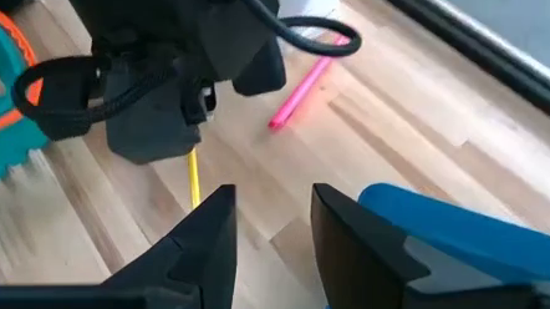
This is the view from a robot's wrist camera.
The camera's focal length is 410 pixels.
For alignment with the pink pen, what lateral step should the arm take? 5.0 cm right
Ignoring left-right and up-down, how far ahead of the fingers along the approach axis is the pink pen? 30.8 cm
